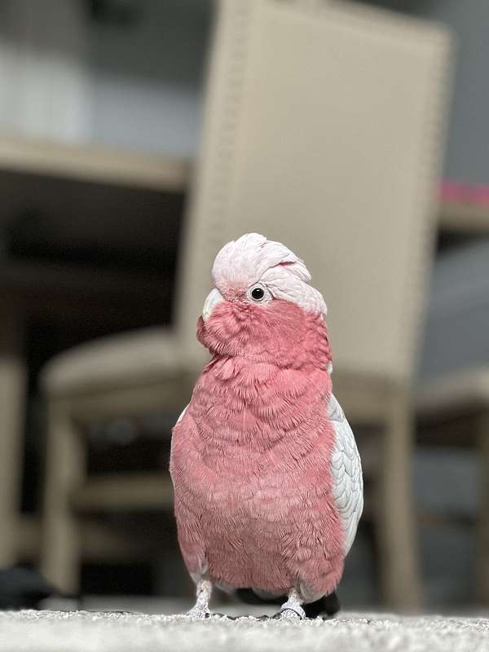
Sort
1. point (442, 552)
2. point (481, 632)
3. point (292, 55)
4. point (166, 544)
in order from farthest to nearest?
point (442, 552) → point (166, 544) → point (292, 55) → point (481, 632)

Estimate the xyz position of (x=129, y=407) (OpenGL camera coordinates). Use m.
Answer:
(-0.19, -0.14, -1.41)

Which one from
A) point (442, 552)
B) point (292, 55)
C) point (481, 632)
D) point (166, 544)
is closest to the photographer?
point (481, 632)

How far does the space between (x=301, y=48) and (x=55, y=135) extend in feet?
9.30

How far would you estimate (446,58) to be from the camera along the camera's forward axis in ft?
4.68

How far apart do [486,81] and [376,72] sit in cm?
203

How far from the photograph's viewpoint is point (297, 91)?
1287 mm

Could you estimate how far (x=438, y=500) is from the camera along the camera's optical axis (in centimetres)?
289

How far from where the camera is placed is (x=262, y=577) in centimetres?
51

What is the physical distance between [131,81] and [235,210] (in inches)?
130

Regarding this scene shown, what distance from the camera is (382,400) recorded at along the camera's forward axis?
1.44 metres

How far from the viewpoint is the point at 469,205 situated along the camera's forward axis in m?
1.68

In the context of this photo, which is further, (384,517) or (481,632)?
(384,517)

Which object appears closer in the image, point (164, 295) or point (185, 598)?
point (185, 598)

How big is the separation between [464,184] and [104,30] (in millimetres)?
2083

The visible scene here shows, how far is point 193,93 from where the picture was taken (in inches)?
176

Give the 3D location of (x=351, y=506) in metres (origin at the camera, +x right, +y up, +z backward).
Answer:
(0.07, -0.11, -0.52)

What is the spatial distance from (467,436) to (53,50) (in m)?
2.93

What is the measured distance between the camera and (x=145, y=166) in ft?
4.71

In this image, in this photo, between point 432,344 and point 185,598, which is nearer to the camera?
point 185,598

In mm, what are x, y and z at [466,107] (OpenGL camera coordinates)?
(860, 844, -3307)

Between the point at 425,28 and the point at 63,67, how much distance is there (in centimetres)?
293

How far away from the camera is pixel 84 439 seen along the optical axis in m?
1.55
